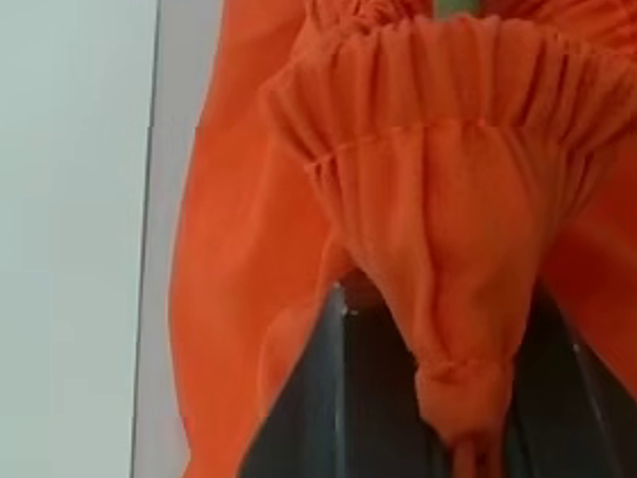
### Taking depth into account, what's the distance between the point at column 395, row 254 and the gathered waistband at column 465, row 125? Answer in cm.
About 1.1 centimeters

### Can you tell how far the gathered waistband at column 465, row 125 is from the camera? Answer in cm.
About 6.6 centimeters

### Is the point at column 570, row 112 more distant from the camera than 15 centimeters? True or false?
False

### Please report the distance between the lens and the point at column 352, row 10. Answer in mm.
About 82 millimeters

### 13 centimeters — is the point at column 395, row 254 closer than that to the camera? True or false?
True

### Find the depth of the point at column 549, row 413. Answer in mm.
About 63 millimeters

